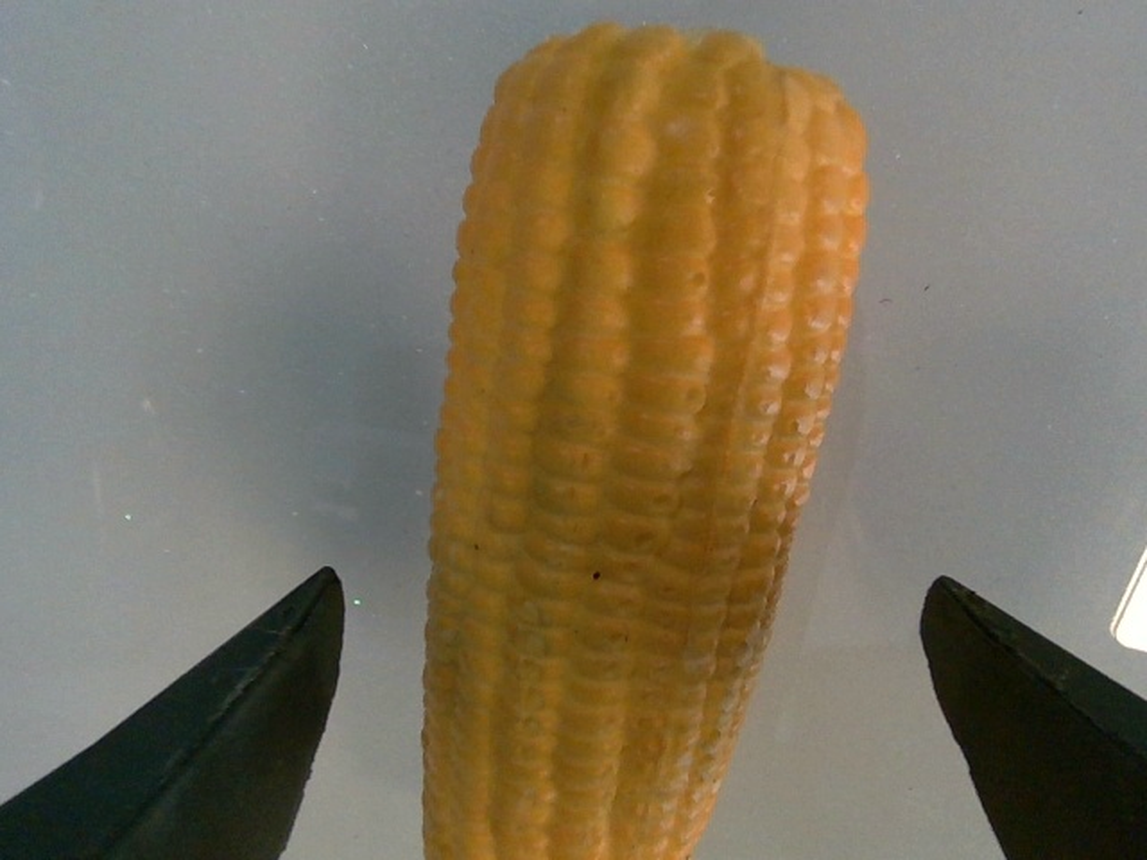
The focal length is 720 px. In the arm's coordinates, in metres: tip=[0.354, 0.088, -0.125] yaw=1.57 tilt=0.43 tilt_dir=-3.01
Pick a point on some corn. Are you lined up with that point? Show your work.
Corn: pixel (628, 468)
Where the gripper would land: (629, 598)
Gap right in the image: about -0.001 m
Gap up in the image: about 0.021 m
Image right, in the arm's axes = (cos(yaw), sin(yaw)) = (cos(1.57), sin(1.57)) = (0.001, 1.000)
Image up, in the arm's axes = (-sin(yaw), cos(yaw)) = (-1.000, 0.001)
Move = gap right * image right + gap up * image up = -0.001 * (0.001, 1.000) + 0.021 * (-1.000, 0.001) = (-0.021, -0.001) m
Target = tip + move = (0.354, 0.088) + (-0.021, -0.001) = (0.333, 0.087) m
Length of the move = sqrt((-0.021)^2 + (-0.001)^2) = 0.021 m
Lined up (within 0.02 m)? 0.021 >= 0.02, so no
